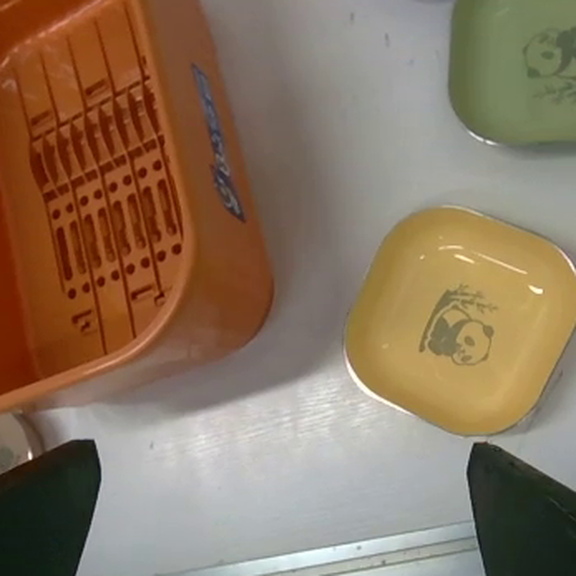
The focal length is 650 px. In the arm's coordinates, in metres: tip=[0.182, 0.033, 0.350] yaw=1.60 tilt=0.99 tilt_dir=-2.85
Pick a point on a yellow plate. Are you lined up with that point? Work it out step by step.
Yellow plate: at (468, 304)
Going straight down, the gripper lands at: (478, 431)
Offset right in the image ~ -0.005 m
Offset up in the image ~ 0.092 m
Image right, in the arm's axes = (cos(yaw), sin(yaw)) = (cos(1.60), sin(1.60)) = (-0.029, 1.000)
Image up, in the arm's axes = (-sin(yaw), cos(yaw)) = (-1.000, -0.029)
Move = offset right * image right + offset up * image up = -0.005 * (-0.029, 1.000) + 0.092 * (-1.000, -0.029) = (-0.092, -0.008) m
Goal = tip + move = (0.182, 0.033) + (-0.092, -0.008) = (0.090, 0.025) m
Distance to move = sqrt((-0.092)**2 + (-0.008)**2) = 0.092 m
Lined up (within 0.02 m)? 0.092 >= 0.02, so no
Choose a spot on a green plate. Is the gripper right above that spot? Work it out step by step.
Green plate: at (558, 58)
Going straight down, the gripper lands at: (478, 431)
Offset right in the image ~ 0.061 m
Offset up in the image ~ 0.263 m
Image right, in the arm's axes = (cos(yaw), sin(yaw)) = (cos(1.60), sin(1.60)) = (-0.029, 1.000)
Image up, in the arm's axes = (-sin(yaw), cos(yaw)) = (-1.000, -0.029)
Move = offset right * image right + offset up * image up = 0.061 * (-0.029, 1.000) + 0.263 * (-1.000, -0.029) = (-0.265, 0.053) m
Goal = tip + move = (0.182, 0.033) + (-0.265, 0.053) = (-0.083, 0.086) m
Distance to move = sqrt((-0.265)**2 + 0.053**2) = 0.270 m
Lined up (within 0.02 m)? 0.270 >= 0.02, so no
